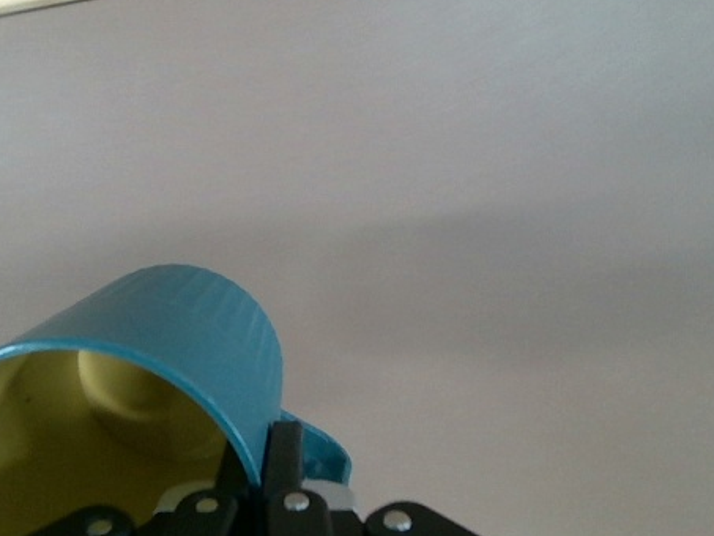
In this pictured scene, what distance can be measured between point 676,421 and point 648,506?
5.5 cm

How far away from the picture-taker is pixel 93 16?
0.309 meters

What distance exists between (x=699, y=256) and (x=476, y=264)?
0.120 meters

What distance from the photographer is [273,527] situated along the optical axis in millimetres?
112

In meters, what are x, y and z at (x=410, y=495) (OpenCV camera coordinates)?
(0.031, 0.135, 0.373)

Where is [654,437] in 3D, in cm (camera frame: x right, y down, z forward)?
(17.1, 9.7, 37.1)

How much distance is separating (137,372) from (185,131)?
15.9 cm

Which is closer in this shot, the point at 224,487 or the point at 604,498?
the point at 224,487

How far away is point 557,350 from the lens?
1.174 feet

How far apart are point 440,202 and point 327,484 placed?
0.219m

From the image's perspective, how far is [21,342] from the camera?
0.125 m

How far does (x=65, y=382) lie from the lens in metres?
0.201

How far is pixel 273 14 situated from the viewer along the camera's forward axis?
0.313m

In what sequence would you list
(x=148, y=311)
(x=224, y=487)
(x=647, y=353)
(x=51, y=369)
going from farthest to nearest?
(x=647, y=353)
(x=51, y=369)
(x=148, y=311)
(x=224, y=487)

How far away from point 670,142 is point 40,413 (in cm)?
32.4

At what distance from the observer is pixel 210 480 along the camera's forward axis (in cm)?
21.3

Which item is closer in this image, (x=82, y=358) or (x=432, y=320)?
(x=82, y=358)

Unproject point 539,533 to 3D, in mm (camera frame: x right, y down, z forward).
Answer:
(108, 158, 383)

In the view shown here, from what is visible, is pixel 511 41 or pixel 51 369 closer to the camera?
pixel 51 369

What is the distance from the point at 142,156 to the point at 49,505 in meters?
0.203

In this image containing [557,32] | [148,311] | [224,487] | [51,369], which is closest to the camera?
[224,487]

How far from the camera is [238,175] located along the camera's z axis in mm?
331

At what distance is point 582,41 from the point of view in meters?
0.321
